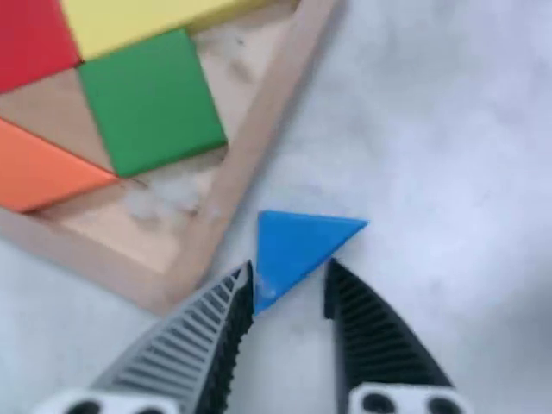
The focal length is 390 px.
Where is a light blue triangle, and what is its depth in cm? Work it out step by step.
Pixel: (297, 246)
Edge pixels: (265, 210), (313, 270)
Size in pixels = √((313 - 265)² + (270 - 210)²) = 77 px
True size ≈ 2.3 cm
Depth = focal length × true size / size in pixels = 390 × 2.3 / 77 = 11.6 cm
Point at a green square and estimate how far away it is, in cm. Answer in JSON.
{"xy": [151, 98], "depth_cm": 11.9}
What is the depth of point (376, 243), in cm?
12.6
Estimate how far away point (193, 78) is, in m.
0.117
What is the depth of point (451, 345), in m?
0.128
